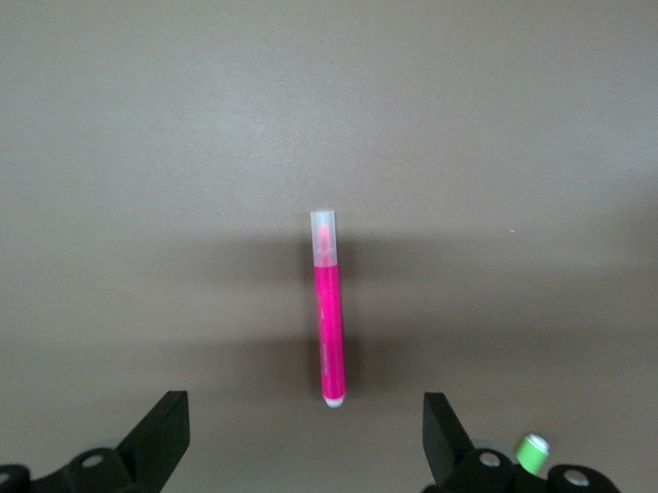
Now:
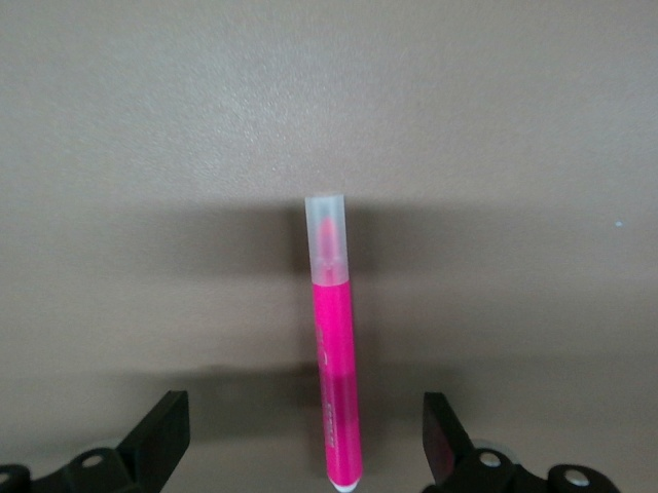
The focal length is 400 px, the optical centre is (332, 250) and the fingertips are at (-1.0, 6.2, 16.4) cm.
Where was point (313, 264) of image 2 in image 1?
[314, 254]
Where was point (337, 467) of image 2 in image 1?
[329, 387]
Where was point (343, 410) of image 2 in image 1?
[333, 350]
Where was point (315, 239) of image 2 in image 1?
[316, 238]
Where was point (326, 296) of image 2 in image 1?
[322, 273]
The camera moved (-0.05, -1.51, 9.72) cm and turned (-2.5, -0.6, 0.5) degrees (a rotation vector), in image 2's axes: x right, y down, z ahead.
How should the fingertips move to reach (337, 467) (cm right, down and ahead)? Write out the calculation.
Same point in image 1: (329, 387)
Lens distortion: small
Corrected for the turn = (329, 387) rotated by (2.5, 0.6, -0.5) degrees = (334, 368)
Disparity in y = 368 - 467 = -99 px
Pixels from centre = 368 - 250 = 118 px
Depth = (focal length * move down - pixels from centre * move ahead) / disparity = (400 * (-1.51) - 118 * 9.72) / (-99) = (-604 - 1146.96) / (-99) = -1750.96 / (-99) = 17.7 cm
Right of the camera = (x - centre x) * depth / focal length = (337 - 332) * 17.7 / 400 = 0.2 cm
Down from the camera = (y - centre y) * depth / focal length = (467 - 250) * 17.7 / 400 = 9.6 cm
From the fingertips = (right, down, depth) - fingertips = (0.2, 9.6, 17.7) - (-1.0, 6.2, 16.4) = (1.2, 3.4, 1.3) cm
If I closed now, would that point be between the fingertips? no
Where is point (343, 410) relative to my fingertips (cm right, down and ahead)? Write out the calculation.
Same point in image 1: (333, 350)
Lens distortion: small
Corrected for the turn = (333, 350) rotated by (2.5, 0.6, -0.5) degrees = (338, 332)
Disparity in y = 332 - 410 = -78 px
Pixels from centre = 332 - 250 = 82 px
Depth = (focal length * move down - pixels from centre * move ahead) / disparity = (400 * (-1.51) - 82 * 9.72) / (-78) = (-604 - 797.04) / (-78) = -1401.04 / (-78) = 18.0 cm
Right of the camera = (x - centre x) * depth / focal length = (343 - 332) * 18.0 / 400 = 0.5 cm
Down from the camera = (y - centre y) * depth / focal length = (410 - 250) * 18.0 / 400 = 7.2 cm
From the fingertips = (right, down, depth) - fingertips = (0.5, 7.2, 18.0) - (-1.0, 6.2, 16.4) = (1.5, 1.0, 1.6) cm
If I closed now, would that point be between the fingertips? maybe
